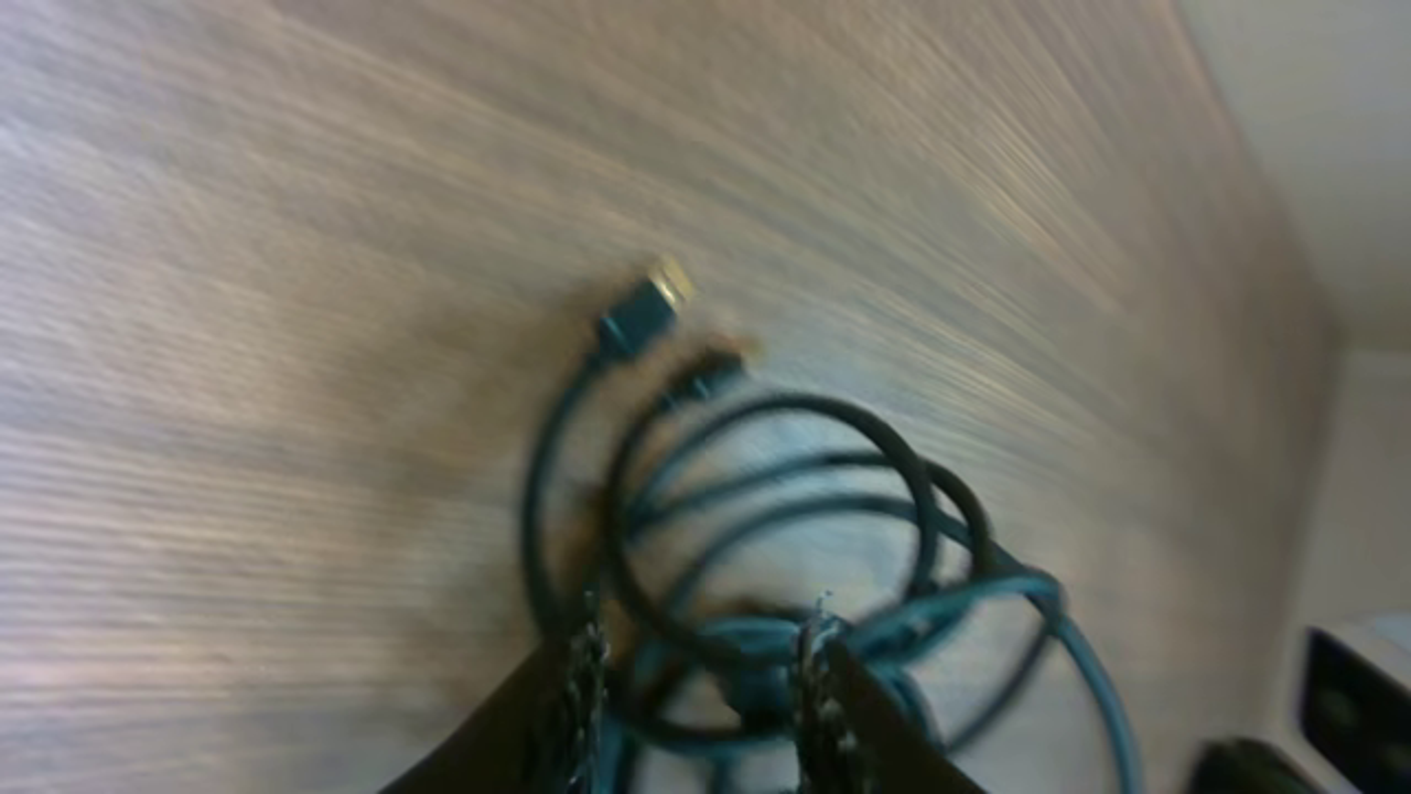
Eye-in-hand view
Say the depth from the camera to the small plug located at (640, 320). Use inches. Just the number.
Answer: 7.6
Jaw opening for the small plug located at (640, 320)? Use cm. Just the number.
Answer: 1.4
